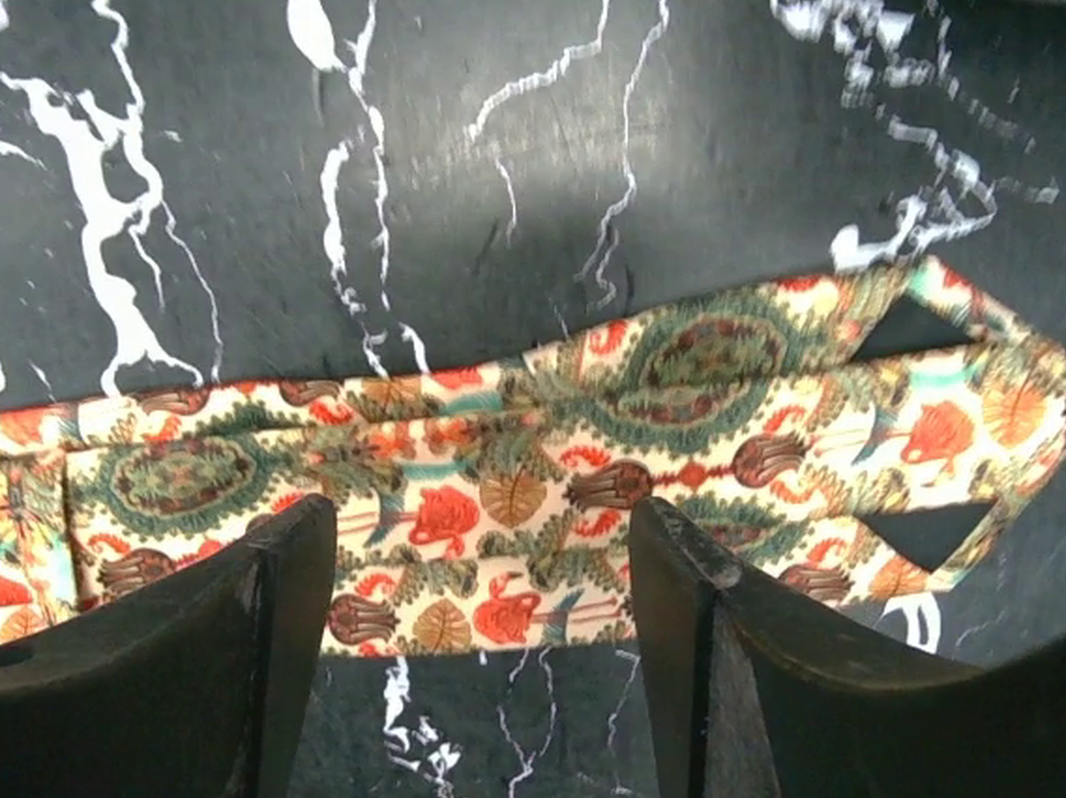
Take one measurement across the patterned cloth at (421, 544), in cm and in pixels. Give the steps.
Physical size: about 6.7 cm
Opposite edges: (397, 379), (438, 651)
Size in the image = sqrt((438 - 397)^2 + (651 - 379)^2) = 275 px
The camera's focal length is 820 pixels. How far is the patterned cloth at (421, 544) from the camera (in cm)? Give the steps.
Depth = focal length * physical size / size in the image = 820 * 6.7 / 275 = 20.0 cm
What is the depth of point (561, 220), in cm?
17.6
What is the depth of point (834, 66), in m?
0.167
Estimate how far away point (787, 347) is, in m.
0.176
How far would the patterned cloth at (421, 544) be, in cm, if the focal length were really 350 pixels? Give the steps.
Depth = focal length * physical size / size in the image = 350 * 6.7 / 275 = 8.5 cm
